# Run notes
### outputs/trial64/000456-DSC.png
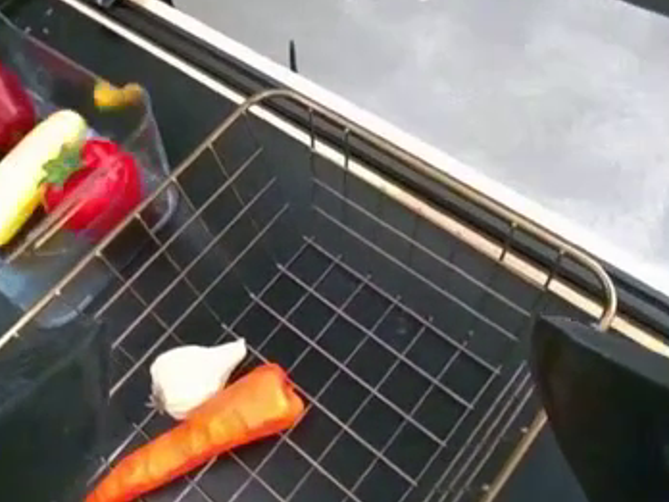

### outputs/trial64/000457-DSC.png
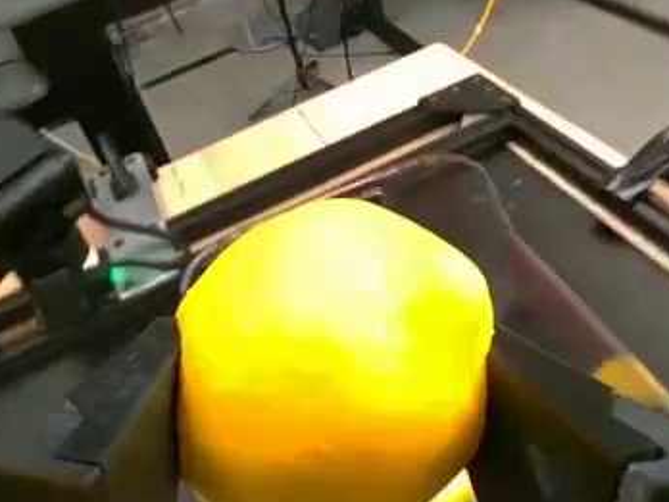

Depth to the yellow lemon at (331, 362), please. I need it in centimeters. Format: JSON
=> {"answer_cm": 8}
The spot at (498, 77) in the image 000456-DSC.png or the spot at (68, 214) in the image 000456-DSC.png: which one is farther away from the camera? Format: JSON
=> {"answer": "spot at (498, 77) in the image 000456-DSC.png"}
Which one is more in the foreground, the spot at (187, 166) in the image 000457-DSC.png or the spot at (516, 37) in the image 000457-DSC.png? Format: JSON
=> {"answer": "spot at (187, 166) in the image 000457-DSC.png"}
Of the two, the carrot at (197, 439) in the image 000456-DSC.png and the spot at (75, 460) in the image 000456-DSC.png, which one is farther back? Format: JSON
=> {"answer": "carrot at (197, 439) in the image 000456-DSC.png"}
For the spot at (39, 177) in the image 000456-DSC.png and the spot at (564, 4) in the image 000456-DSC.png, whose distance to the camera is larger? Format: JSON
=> {"answer": "spot at (564, 4) in the image 000456-DSC.png"}
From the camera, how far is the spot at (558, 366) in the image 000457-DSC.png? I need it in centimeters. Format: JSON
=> {"answer_cm": 9}
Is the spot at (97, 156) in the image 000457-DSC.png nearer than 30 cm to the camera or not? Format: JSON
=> {"answer": false}
